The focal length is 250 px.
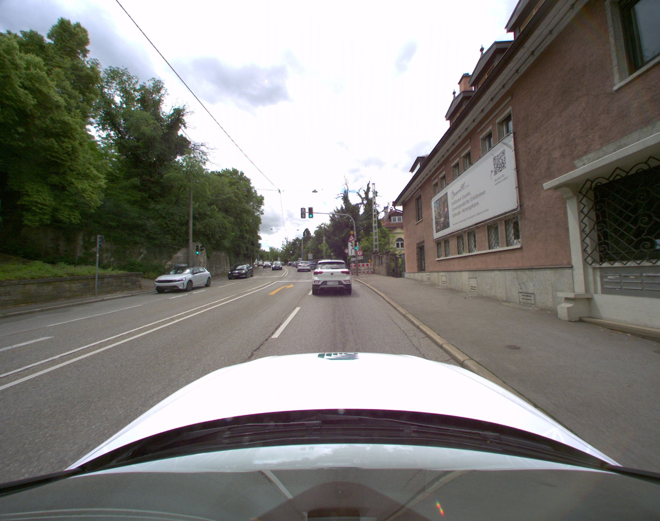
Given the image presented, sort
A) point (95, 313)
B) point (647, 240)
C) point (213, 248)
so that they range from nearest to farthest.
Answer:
point (647, 240), point (95, 313), point (213, 248)

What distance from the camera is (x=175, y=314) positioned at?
7.69 meters

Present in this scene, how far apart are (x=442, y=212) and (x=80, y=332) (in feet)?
42.9

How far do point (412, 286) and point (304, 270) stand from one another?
2310cm

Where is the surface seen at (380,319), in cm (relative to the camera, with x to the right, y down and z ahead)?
(124, 161, 664)

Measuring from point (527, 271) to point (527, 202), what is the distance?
5.78ft

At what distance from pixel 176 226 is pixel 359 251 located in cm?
1685

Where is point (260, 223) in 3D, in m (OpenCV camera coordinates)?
(-17.11, -8.16, 57.33)

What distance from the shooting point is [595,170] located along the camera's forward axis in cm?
427

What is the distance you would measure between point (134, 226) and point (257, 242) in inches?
1160

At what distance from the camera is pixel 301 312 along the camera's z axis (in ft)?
24.9

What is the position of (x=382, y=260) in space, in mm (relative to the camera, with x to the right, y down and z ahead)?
(4109, 129, 21201)

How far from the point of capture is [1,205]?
10.2 m

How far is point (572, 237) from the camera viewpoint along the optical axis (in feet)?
16.7

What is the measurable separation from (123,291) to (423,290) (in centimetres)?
1609

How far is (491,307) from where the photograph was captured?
6648mm

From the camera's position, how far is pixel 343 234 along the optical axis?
33.5 metres

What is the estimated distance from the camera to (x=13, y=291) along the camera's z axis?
4.05 m

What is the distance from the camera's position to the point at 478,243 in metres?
8.61

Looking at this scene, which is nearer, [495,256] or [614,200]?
[614,200]

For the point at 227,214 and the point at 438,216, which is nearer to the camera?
the point at 438,216

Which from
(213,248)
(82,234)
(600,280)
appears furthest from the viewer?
(213,248)

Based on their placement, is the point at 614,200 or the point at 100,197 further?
the point at 100,197
